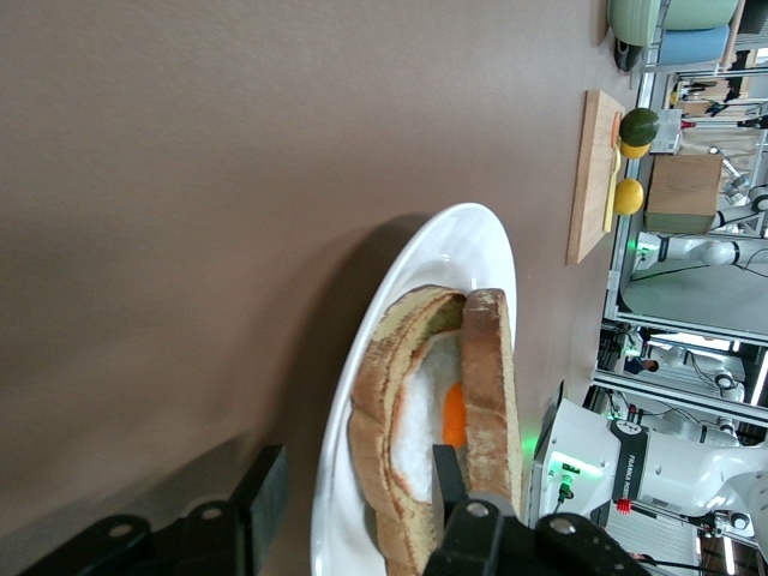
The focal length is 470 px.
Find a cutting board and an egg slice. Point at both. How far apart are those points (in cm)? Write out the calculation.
Cutting board: at (601, 108), depth ~ 63.3 cm
Egg slice: at (430, 417), depth ~ 22.6 cm
Gap across the image ~ 41.6 cm
Depth gap = 63.3 - 22.6 = 40.7 cm
Straight-line distance = sqrt(gap across the image**2 + depth gap**2) = sqrt(41.6**2 + 40.7**2) = 58.2 cm
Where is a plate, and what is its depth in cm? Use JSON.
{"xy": [460, 251], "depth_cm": 25.2}
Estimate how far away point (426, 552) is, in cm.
24.0
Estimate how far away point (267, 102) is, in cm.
14.8
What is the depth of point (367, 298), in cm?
22.2
